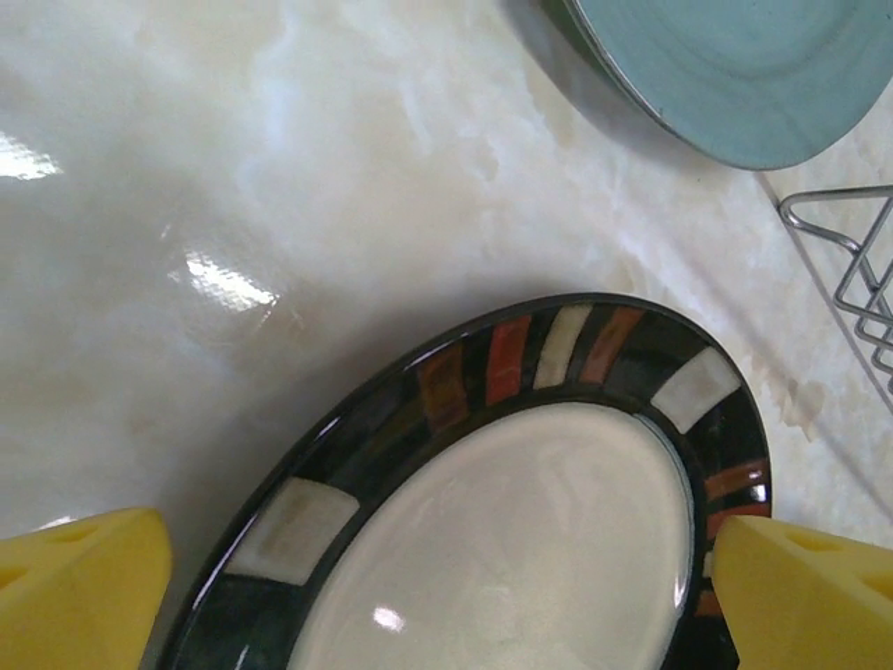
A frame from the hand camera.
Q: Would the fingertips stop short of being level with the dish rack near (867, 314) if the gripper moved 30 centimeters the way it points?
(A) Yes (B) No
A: B
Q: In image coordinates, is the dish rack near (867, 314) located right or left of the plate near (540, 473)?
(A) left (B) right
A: B
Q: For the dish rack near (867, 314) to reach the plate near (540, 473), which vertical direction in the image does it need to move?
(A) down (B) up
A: A
